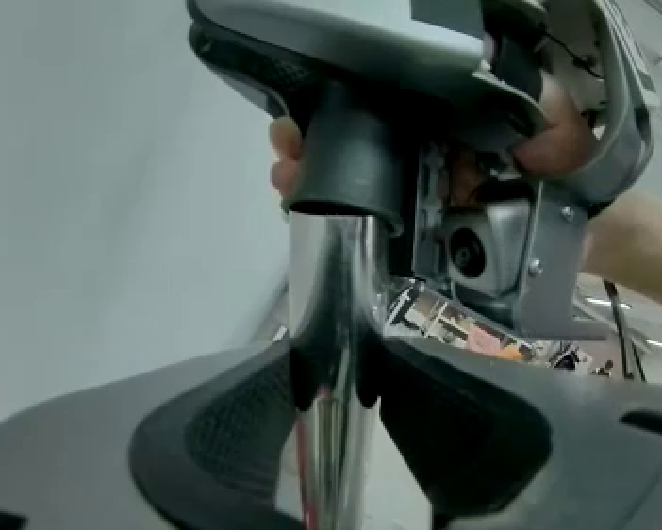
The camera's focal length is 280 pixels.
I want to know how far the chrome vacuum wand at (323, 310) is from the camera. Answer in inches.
2.8 inches
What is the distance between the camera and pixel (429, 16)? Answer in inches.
2.6 inches
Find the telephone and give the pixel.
Telephone not visible
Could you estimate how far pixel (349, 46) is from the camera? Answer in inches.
2.9 inches
